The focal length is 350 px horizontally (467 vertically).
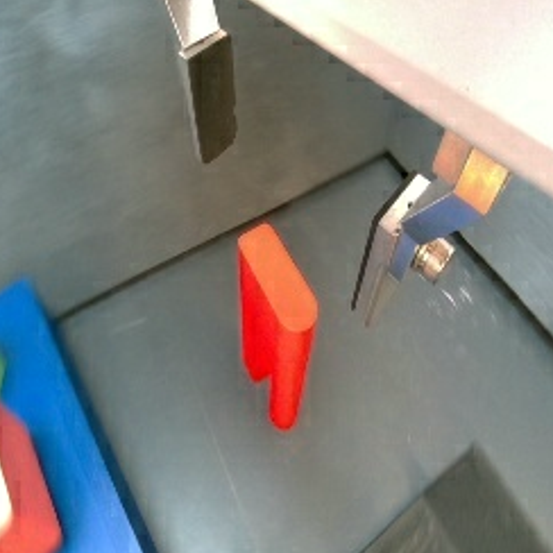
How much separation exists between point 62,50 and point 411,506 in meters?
0.328

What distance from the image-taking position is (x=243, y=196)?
1.026ft

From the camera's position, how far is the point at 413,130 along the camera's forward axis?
1.169ft

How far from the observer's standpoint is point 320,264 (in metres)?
0.308

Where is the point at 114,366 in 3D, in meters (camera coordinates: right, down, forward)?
(-0.119, 0.049, 0.255)

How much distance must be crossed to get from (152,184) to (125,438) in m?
0.145

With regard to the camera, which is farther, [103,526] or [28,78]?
[28,78]

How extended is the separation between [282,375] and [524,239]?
0.232 metres

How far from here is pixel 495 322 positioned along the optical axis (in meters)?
0.290

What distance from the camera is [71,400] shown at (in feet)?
0.629

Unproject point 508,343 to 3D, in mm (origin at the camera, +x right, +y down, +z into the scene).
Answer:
(183, 40, 281)

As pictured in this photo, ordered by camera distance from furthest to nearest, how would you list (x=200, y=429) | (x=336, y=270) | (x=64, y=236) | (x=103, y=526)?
1. (x=336, y=270)
2. (x=64, y=236)
3. (x=200, y=429)
4. (x=103, y=526)

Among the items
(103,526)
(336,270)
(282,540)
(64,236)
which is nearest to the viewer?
(103,526)

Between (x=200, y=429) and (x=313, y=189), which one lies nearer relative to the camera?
(x=200, y=429)

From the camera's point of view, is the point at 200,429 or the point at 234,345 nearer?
the point at 200,429

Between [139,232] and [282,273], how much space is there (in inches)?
6.16

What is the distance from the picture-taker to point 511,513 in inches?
7.55

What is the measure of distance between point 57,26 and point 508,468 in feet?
1.262

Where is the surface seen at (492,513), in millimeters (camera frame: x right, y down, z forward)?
(120, 99, 197)

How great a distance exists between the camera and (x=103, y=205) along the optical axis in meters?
0.267

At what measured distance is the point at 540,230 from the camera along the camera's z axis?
0.938ft

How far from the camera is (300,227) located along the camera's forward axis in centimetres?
32.7

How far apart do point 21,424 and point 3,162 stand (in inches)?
5.84
